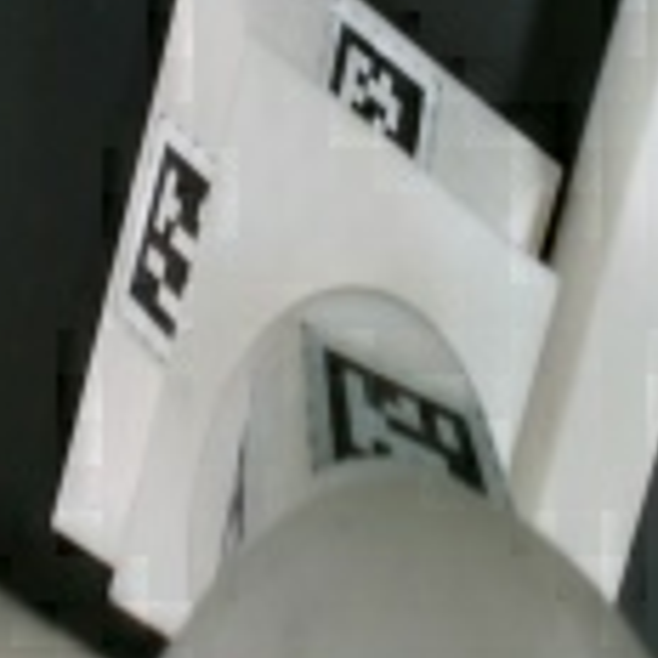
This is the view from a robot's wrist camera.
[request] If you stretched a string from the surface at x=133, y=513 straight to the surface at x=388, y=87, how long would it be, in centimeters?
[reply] About 7.4 cm.
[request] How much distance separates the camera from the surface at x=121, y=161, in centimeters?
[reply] The camera is 19.9 cm from the surface at x=121, y=161.
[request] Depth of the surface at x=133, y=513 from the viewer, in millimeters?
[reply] 173 mm, roughly.
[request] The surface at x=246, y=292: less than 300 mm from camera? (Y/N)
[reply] Y.
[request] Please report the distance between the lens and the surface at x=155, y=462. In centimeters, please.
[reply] About 17.2 cm.
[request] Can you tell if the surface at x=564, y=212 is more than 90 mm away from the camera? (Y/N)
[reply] Y.
